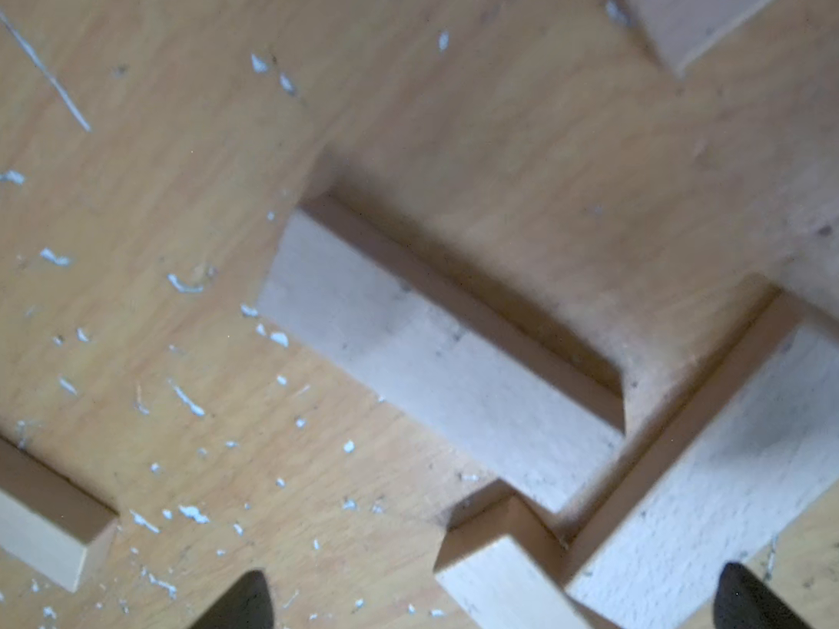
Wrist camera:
> I need the width of the plain wooden block located at (353, 294).
30 mm
> the depth at the plain wooden block located at (353, 294)?
116 mm
> how long the plain wooden block located at (353, 294) in real life
89 mm
